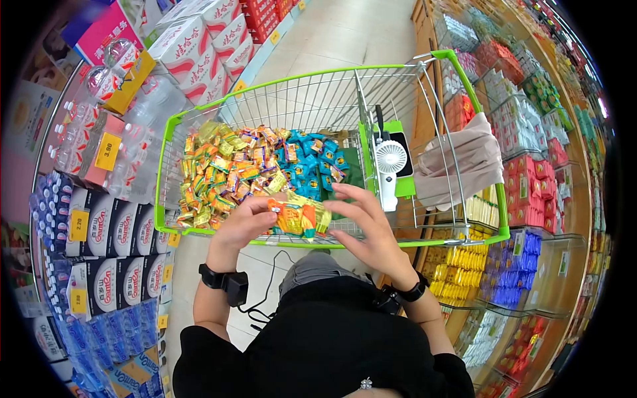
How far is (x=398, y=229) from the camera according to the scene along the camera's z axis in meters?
1.143

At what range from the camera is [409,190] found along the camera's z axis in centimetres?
58.3

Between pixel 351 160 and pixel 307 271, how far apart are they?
0.589m

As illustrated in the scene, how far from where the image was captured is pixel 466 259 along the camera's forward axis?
1.807 ft

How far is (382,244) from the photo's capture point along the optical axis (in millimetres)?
243

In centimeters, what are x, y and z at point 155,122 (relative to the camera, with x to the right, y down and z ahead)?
(-78.9, -34.7, 79.4)

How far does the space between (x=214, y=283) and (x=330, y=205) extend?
0.778 ft

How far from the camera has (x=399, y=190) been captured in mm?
591

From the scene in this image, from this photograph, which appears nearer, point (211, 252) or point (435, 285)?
point (211, 252)

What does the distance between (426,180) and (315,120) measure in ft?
3.349

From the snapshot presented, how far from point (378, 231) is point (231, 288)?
0.239 meters

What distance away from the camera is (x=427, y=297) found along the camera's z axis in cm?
28.6

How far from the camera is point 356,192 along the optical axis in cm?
24.4

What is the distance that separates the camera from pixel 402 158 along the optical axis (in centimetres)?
48.5

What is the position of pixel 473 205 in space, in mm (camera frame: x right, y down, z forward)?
(584, 57, 547)

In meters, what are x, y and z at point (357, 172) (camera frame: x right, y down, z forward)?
(0.216, -0.072, 0.874)

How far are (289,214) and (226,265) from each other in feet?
0.524

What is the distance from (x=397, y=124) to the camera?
2.060ft

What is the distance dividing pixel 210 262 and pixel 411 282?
323 millimetres
